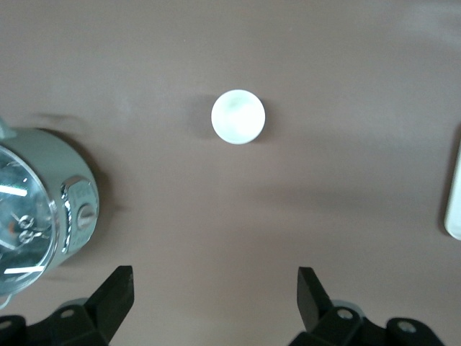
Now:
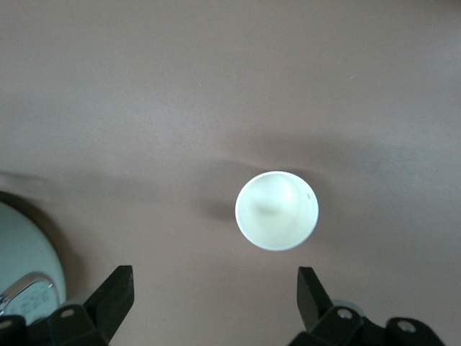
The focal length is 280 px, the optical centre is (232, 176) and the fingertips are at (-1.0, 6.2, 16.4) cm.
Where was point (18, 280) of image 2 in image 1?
[70, 176]
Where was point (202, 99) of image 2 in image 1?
[186, 51]
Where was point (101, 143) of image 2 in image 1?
[116, 88]
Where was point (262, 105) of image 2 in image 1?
[229, 53]
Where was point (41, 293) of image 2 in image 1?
[86, 188]
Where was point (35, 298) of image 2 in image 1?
[83, 189]
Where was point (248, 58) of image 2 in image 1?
[217, 19]
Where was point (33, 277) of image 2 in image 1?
[78, 177]
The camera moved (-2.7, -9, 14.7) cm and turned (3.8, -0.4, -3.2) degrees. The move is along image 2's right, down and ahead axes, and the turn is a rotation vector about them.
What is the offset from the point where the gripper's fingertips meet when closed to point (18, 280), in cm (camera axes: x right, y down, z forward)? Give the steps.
Match in image 1: (70, 176)
Lens distortion: small
Corrected for the turn = (70, 176) rotated by (-3.8, 0.4, 3.2) degrees = (72, 186)
Shift in y = 186 - 280 = -94 px
Pixels from centre = 186 - 176 = 10 px
Depth = (focal length * move down - pixels from centre * move ahead) / shift = (280 * (-9) - 10 * 14.7) / (-94) = (-2520 - 147) / (-94) = -2667 / (-94) = 28.4 cm
Right of the camera ≈ -22.0 cm
Down from the camera ≈ 10.6 cm
Offset = (right, down, depth) - fingertips = (-22.0, 10.6, 28.4) - (-1.0, 6.2, 16.4) = (-21.0, 4.4, 12.0) cm
Would closing now pinch that exact spot? no
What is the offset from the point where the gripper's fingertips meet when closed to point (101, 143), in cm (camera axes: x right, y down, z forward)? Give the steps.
Match in image 1: (116, 88)
Lens distortion: small
Corrected for the turn = (116, 88) rotated by (-3.8, 0.4, 3.2) degrees = (125, 102)
Shift in y = 102 - 143 = -41 px
Pixels from centre = 102 - 176 = -74 px
Depth = (focal length * move down - pixels from centre * move ahead) / shift = (280 * (-9) - (-74) * 14.7) / (-41) = (-2520 - (-1087.8)) / (-41) = -1432.2 / (-41) = 34.9 cm
Right of the camera ≈ -16.5 cm
Down from the camera ≈ -4.1 cm
Offset = (right, down, depth) - fingertips = (-16.5, -4.1, 34.9) - (-1.0, 6.2, 16.4) = (-15.5, -10.3, 18.5) cm
Would closing now pinch that exact spot? no
